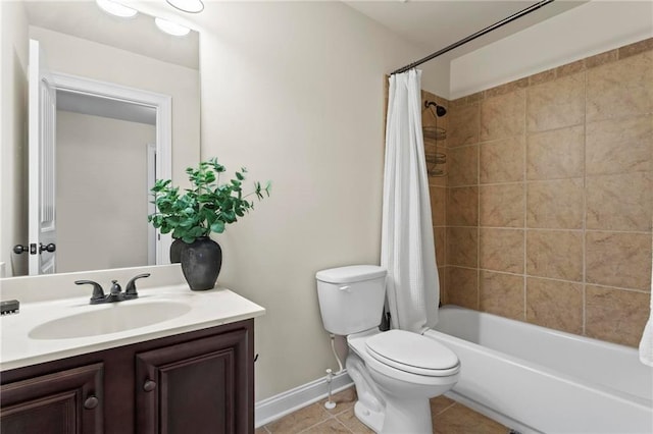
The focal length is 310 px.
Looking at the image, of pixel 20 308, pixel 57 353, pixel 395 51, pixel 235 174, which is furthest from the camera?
pixel 395 51

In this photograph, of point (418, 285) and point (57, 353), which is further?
point (418, 285)

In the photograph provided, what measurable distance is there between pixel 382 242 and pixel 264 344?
987mm

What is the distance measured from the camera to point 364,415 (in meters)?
1.71

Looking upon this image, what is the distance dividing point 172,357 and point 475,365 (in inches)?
60.1

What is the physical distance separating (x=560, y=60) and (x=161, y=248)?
8.77 feet

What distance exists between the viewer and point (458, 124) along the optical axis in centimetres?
265

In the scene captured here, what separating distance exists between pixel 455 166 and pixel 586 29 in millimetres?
1158

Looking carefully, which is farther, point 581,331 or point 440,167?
point 440,167

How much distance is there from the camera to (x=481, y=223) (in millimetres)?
2480

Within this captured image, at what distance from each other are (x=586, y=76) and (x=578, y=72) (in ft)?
0.19

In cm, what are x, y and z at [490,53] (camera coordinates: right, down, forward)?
(129, -129, 247)

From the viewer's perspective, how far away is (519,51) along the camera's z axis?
2.29m

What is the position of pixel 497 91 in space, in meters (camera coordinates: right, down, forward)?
(1.31, -0.96, 2.40)

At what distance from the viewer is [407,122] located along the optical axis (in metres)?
2.12

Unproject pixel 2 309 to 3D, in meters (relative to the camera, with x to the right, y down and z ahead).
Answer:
(-1.04, 0.30, 1.01)

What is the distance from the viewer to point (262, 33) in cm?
169

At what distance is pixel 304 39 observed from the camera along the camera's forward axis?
1.84 metres

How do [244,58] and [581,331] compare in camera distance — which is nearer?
[244,58]

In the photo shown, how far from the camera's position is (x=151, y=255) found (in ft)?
4.54

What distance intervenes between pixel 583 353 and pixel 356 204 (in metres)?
1.63

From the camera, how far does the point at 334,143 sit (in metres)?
1.98

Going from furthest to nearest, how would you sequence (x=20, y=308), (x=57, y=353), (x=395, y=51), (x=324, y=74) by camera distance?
(x=395, y=51) → (x=324, y=74) → (x=20, y=308) → (x=57, y=353)
